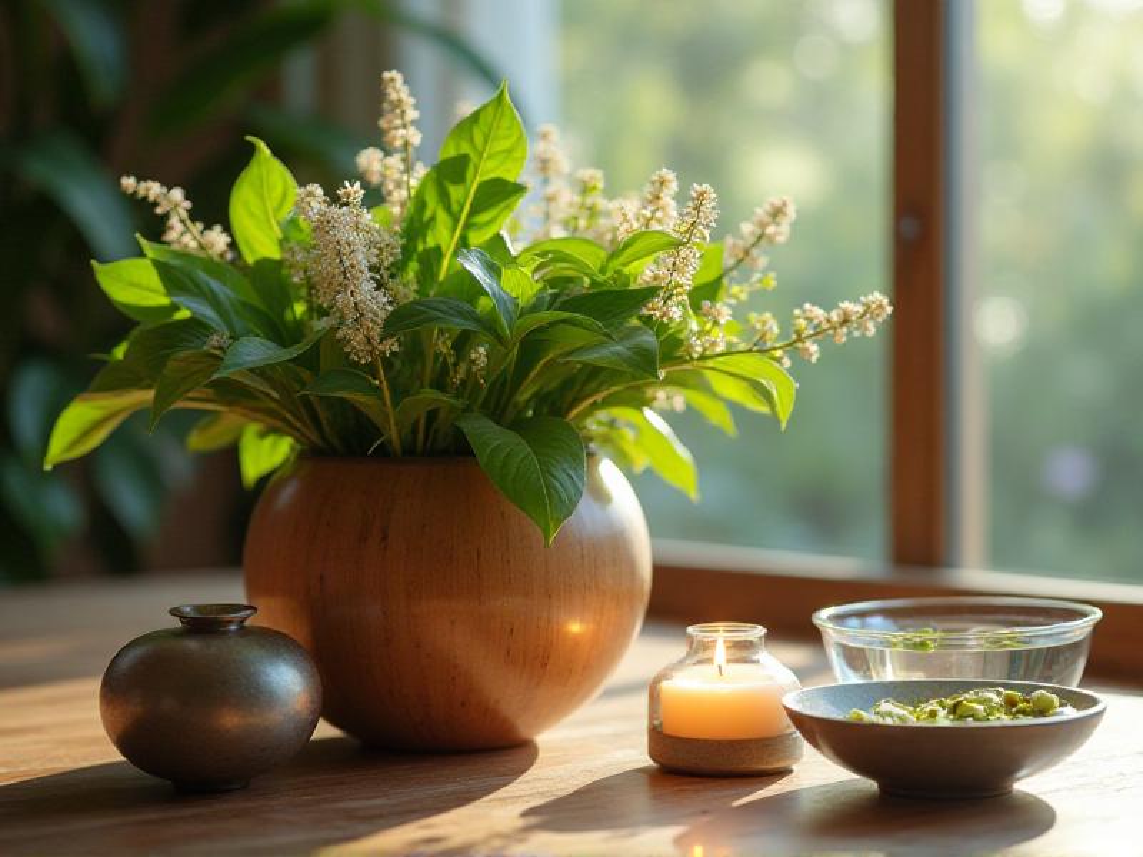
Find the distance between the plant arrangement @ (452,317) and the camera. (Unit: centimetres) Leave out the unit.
109.8
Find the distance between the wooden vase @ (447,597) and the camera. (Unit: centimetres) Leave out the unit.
114.4
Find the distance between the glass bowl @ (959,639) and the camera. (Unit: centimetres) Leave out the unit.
115.2
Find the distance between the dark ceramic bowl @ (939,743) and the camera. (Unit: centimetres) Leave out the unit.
103.9
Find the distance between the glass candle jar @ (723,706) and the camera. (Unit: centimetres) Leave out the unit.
113.3
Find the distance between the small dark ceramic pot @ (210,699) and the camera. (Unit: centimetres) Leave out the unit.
109.1
